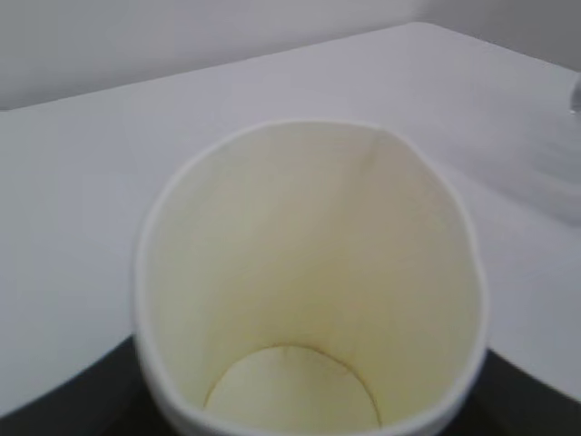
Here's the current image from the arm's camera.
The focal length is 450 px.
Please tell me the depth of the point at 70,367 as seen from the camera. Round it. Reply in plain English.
About 20 centimetres from the camera.

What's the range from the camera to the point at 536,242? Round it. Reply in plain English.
About 30 centimetres from the camera.

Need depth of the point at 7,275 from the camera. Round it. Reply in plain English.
Somewhere near 23 centimetres.

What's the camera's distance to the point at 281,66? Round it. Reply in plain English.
I'd estimate 50 centimetres.

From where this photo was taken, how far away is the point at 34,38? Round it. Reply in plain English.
Its depth is about 37 centimetres.

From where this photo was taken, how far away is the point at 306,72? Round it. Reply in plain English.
It's roughly 49 centimetres from the lens.

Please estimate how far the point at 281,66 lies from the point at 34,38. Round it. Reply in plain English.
24 centimetres or so.

